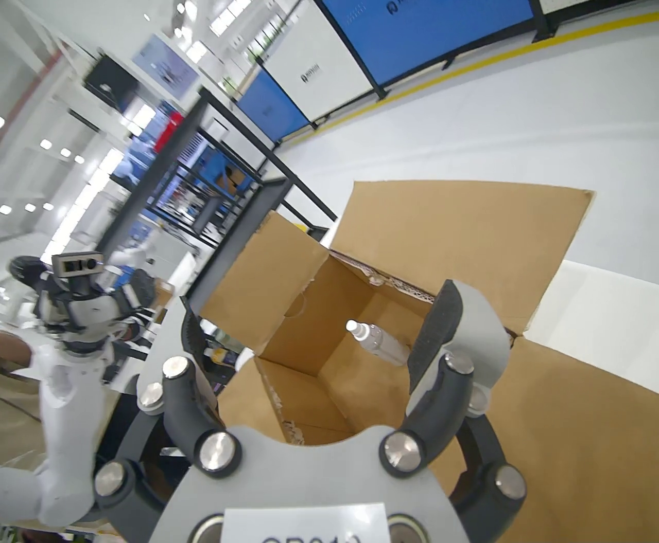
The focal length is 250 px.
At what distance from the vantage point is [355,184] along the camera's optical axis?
1.365 ft

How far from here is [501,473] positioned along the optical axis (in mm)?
63

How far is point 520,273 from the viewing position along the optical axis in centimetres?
19.3

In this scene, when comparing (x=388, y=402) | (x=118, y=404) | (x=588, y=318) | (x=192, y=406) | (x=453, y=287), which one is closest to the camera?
(x=192, y=406)

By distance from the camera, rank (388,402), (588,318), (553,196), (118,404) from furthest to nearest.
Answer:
(118,404), (388,402), (588,318), (553,196)

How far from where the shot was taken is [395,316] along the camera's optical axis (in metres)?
0.451

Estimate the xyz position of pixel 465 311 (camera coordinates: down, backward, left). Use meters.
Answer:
(0.013, -0.081, -0.046)

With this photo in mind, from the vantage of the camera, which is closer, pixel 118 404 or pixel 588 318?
pixel 588 318

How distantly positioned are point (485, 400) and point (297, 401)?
0.359 metres

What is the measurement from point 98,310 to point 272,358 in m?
0.269

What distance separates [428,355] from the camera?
0.272ft

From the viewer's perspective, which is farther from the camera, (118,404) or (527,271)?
(118,404)

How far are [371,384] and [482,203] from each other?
0.326 meters

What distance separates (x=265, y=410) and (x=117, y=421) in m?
0.683

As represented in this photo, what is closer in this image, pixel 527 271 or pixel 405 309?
pixel 527 271

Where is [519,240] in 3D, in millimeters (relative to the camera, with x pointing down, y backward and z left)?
(-27, -200, -160)

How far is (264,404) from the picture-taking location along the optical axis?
342 millimetres

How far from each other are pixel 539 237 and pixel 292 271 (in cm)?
33.3

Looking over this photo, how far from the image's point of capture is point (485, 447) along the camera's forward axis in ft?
0.235

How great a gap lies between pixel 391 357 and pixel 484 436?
1.040 feet

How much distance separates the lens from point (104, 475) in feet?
0.192

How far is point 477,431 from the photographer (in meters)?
0.075

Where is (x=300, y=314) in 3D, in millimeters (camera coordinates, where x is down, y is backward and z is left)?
(76, -447, 45)
